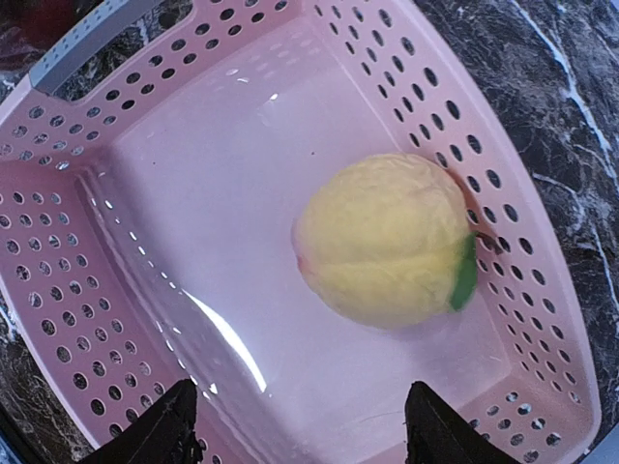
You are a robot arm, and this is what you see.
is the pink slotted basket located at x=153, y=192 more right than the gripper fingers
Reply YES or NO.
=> NO
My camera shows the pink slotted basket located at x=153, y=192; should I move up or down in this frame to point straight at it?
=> up
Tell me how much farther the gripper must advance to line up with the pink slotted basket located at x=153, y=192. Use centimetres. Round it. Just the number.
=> 11
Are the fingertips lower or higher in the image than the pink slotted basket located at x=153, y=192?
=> lower
